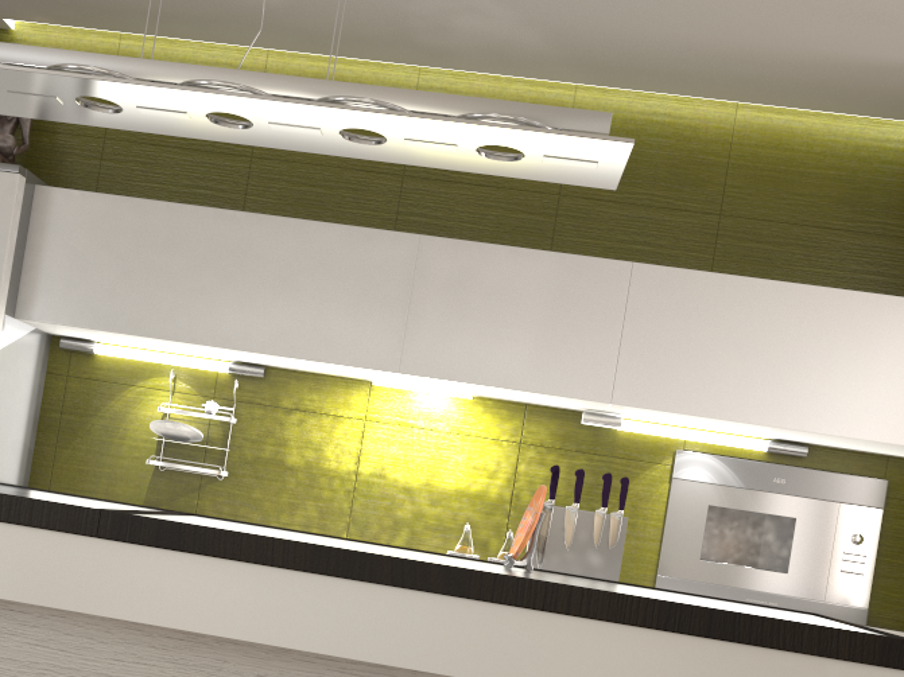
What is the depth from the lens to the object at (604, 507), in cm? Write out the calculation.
Opposite edges: (609, 473), (594, 544)
Physical size across the view ≈ 23.0 cm
Size in the image = √((609 − 594)² + (544 − 473)²) = 73 px
Focal length ≈ 1190 px
Distance = focal length × physical size ÷ size in the image = 1190 × 23.0 ÷ 73 = 374.9 cm
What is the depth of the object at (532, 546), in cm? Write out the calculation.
Opposite edges: (548, 514), (504, 567)
Physical size across the view ≈ 15.1 cm
Size in the image = √((548 − 504)² + (567 − 514)²) = 69 px
Distance = focal length × physical size ÷ size in the image = 1190 × 15.1 ÷ 69 = 260.4 cm
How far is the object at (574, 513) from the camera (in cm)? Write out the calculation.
Opposite edges: (580, 469), (565, 547)
Physical size across the view ≈ 25.1 cm
Size in the image = √((580 − 565)² + (547 − 469)²) = 79 px
Distance = focal length × physical size ÷ size in the image = 1190 × 25.1 ÷ 79 = 378.1 cm
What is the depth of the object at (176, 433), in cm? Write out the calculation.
Opposite edges: (149, 427), (203, 435)
Physical size across the view ≈ 18.1 cm
Size in the image = √((203 − 149)² + (435 − 427)²) = 55 px
Distance = focal length × physical size ÷ size in the image = 1190 × 18.1 ÷ 55 = 391.6 cm
